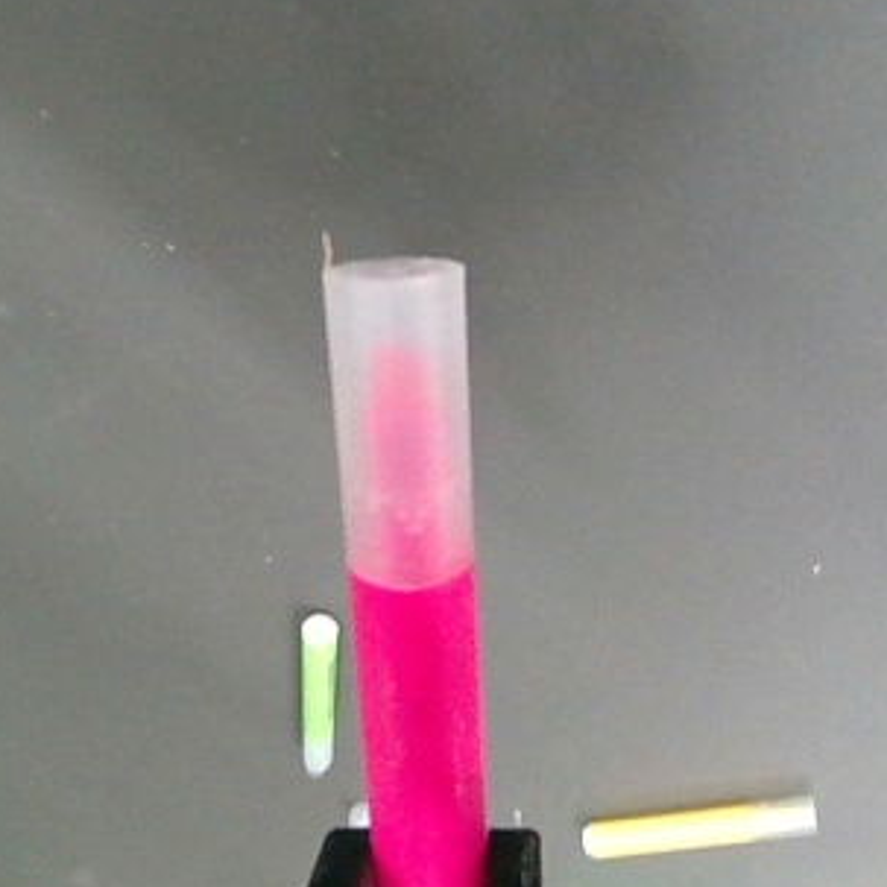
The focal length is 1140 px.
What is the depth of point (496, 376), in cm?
38.7
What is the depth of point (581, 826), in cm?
64.7
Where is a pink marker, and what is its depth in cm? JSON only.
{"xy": [396, 311], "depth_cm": 12.4}
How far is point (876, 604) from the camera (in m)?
0.468
